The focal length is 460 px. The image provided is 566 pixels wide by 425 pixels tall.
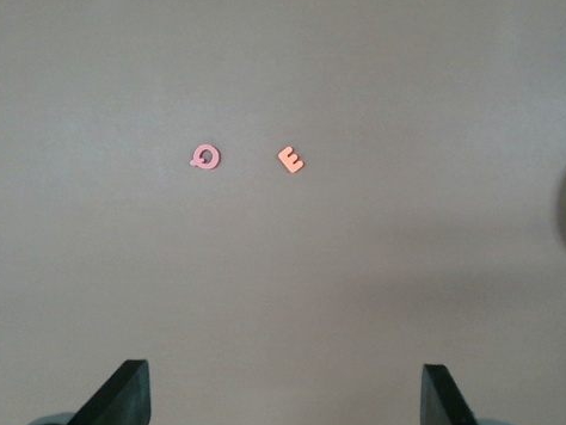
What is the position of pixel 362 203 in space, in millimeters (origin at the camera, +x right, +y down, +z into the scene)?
(107, -12, 614)

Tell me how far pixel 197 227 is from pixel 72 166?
184mm

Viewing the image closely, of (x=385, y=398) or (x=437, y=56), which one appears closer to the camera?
(x=437, y=56)

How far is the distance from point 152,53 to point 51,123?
0.163 m

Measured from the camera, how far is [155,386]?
2.131 ft

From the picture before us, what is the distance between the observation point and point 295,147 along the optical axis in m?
0.614

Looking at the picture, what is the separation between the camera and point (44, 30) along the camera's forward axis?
621 millimetres

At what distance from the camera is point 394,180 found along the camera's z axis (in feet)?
1.999

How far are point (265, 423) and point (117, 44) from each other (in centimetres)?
54.8

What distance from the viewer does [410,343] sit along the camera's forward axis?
62.5cm

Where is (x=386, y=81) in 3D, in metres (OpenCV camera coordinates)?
(0.136, -0.172, 0.600)

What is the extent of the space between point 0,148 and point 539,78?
0.721 meters

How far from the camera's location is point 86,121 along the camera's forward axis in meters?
0.627

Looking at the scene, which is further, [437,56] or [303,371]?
[303,371]

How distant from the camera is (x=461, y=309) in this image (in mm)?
617

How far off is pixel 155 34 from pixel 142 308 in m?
0.365

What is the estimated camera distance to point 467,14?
58.8cm

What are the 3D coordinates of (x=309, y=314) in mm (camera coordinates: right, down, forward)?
(37, 139, 630)

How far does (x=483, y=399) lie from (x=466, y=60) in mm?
465

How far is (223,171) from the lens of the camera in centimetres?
62.1
